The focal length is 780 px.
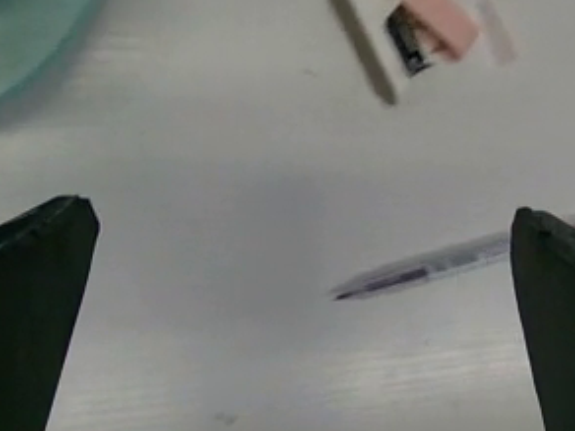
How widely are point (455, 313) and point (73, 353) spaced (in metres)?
0.18

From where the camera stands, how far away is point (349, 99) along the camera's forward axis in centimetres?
35.4

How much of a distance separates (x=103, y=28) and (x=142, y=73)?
0.03 meters

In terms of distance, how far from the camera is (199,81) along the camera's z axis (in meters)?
0.34

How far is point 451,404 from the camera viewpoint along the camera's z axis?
1.277ft

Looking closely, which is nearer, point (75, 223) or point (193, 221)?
point (75, 223)

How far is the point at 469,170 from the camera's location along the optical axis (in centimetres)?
37.3

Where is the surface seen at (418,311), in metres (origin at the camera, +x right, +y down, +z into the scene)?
(0.063, 0.046, 0.377)

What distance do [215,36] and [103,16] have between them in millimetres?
48

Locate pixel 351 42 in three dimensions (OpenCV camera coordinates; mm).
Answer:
(29, -80, 350)

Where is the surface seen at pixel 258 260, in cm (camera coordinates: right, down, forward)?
(-1.3, 2.0, 35.4)

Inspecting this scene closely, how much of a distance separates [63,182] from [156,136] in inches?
1.67

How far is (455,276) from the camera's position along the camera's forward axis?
379 millimetres

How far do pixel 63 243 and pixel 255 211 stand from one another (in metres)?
0.21

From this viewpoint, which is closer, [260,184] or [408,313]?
[260,184]

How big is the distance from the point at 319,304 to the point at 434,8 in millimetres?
144

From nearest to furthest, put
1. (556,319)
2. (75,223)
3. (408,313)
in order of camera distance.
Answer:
1. (556,319)
2. (75,223)
3. (408,313)

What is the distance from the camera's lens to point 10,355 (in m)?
0.12

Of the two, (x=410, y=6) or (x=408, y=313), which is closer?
(x=410, y=6)

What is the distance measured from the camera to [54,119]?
1.063 feet

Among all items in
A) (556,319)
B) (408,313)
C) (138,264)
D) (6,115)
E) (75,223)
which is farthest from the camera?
(408,313)

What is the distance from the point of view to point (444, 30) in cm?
33.7

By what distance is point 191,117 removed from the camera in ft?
1.11
